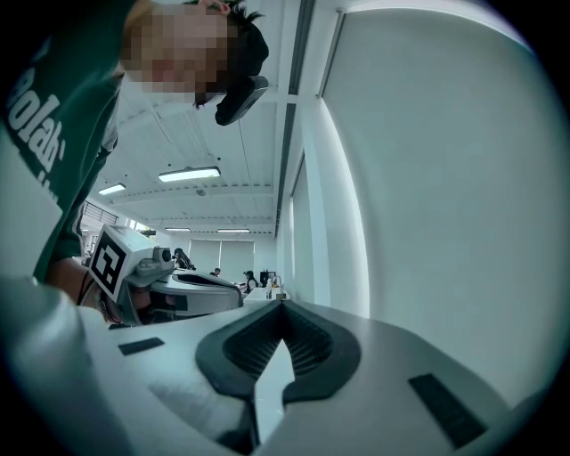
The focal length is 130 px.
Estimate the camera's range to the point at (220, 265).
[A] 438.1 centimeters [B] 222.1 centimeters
[A] 438.1 centimeters
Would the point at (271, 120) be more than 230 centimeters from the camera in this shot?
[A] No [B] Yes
[A] No
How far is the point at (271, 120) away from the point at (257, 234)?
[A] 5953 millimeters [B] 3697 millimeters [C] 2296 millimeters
[B] 3697 millimeters
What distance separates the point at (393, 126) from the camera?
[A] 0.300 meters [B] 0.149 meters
[A] 0.300 meters
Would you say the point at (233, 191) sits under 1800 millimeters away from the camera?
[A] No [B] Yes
[A] No
